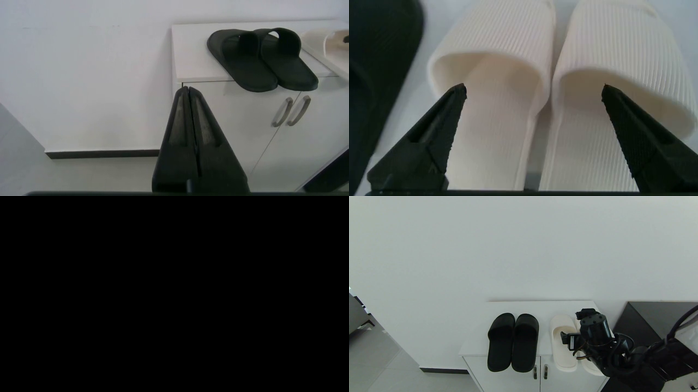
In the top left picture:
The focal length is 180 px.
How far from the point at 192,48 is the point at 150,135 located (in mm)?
449

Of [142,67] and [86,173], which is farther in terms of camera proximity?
[86,173]

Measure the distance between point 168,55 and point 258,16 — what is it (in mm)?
223

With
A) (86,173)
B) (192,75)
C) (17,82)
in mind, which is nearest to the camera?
(192,75)

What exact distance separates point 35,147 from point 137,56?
717 mm

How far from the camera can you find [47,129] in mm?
646

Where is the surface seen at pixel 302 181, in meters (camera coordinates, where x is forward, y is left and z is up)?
(0.529, -0.386, -0.244)

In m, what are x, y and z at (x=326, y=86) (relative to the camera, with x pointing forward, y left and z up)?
(0.270, -0.233, 0.022)

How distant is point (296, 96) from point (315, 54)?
0.241 feet

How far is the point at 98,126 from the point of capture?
2.079 feet

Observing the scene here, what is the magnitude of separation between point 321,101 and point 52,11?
54.3cm

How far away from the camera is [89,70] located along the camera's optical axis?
0.47 metres

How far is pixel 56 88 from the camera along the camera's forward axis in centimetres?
51.3

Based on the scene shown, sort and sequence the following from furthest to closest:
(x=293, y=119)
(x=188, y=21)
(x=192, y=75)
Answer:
1. (x=188, y=21)
2. (x=293, y=119)
3. (x=192, y=75)

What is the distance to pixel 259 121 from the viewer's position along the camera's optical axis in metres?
0.32

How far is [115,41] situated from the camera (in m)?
0.42

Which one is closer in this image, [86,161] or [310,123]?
[310,123]

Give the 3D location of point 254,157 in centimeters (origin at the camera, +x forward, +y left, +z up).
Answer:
(41.2, -18.5, -13.2)

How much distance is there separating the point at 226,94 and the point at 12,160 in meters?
0.95

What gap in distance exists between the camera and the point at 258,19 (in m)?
0.40

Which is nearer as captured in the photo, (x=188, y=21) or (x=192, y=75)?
(x=192, y=75)

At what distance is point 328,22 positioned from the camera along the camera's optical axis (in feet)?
1.28

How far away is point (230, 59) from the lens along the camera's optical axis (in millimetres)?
262
